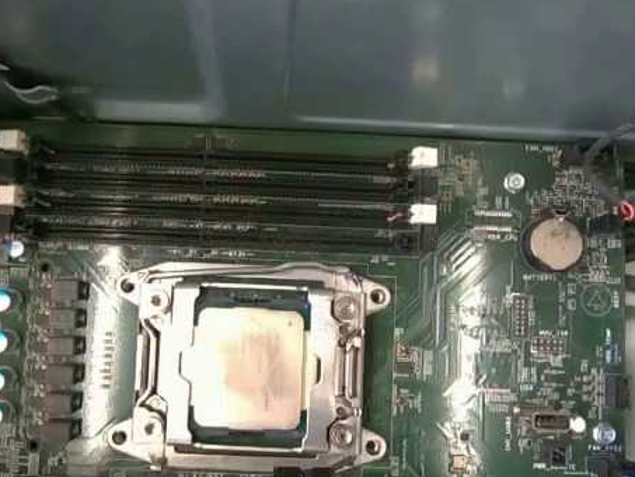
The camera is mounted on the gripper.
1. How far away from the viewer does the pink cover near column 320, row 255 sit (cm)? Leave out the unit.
Not in the image.
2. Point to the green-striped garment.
Not visible.
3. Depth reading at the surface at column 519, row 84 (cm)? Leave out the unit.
18.1
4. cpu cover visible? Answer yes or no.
Yes.
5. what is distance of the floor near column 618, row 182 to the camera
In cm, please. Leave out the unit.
Not visible.
